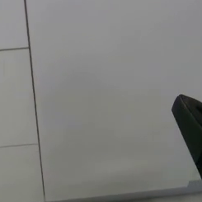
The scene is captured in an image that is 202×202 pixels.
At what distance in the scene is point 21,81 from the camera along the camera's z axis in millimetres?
473

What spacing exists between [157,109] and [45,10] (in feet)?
0.981

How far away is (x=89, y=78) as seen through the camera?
0.501 metres

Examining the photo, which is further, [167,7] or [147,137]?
[147,137]

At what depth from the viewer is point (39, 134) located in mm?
550

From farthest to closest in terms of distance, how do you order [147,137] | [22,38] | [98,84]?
[147,137] > [98,84] > [22,38]

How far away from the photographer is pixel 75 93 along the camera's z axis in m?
0.513

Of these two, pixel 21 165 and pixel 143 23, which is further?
pixel 21 165

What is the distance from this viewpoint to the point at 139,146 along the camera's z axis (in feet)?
2.076

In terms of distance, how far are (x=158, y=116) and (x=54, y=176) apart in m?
0.275

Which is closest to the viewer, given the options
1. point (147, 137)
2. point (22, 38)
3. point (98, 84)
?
point (22, 38)

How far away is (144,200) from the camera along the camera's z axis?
0.840 m

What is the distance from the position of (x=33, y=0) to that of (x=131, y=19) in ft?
0.515

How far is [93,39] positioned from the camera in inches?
18.09

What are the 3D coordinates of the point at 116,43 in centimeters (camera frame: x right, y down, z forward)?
(2.3, -9.5, 47.3)

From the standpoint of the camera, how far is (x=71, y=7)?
0.422 metres

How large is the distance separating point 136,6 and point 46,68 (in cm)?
17.4

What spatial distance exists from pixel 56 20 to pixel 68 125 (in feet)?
0.714

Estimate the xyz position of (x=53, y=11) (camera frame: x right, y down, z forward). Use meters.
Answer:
(-0.074, -0.137, 0.419)

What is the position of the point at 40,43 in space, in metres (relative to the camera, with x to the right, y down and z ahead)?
(-0.099, -0.094, 0.441)

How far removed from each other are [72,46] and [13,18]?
10.5 cm

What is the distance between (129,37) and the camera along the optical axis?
0.473 metres

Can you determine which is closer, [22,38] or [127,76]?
[22,38]
